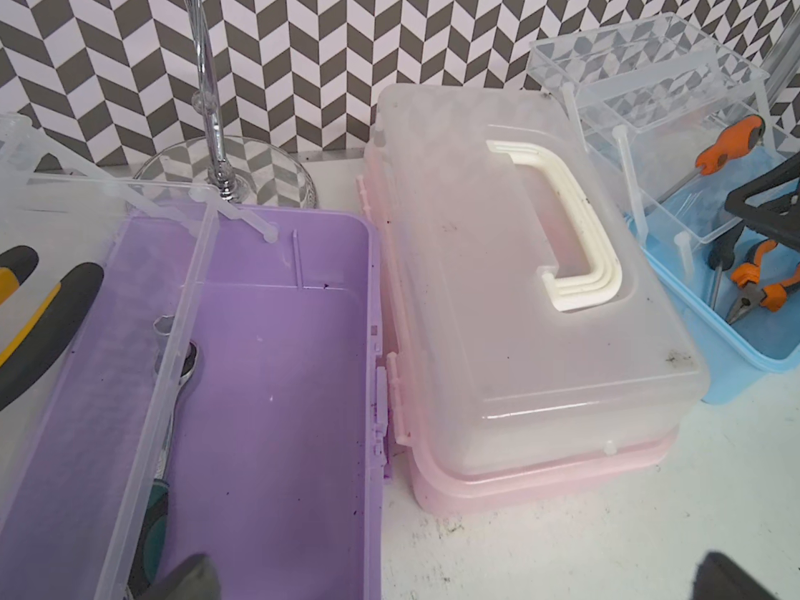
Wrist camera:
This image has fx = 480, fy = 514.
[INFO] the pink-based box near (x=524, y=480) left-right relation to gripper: Right
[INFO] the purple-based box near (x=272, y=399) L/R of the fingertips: Left
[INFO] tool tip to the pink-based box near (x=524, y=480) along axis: 13cm
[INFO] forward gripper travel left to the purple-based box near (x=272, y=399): 19cm
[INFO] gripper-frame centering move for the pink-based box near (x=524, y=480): 6cm right, 12cm down
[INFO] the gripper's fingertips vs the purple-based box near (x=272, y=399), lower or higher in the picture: Lower
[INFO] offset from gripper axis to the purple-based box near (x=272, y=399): 10cm left, 12cm down
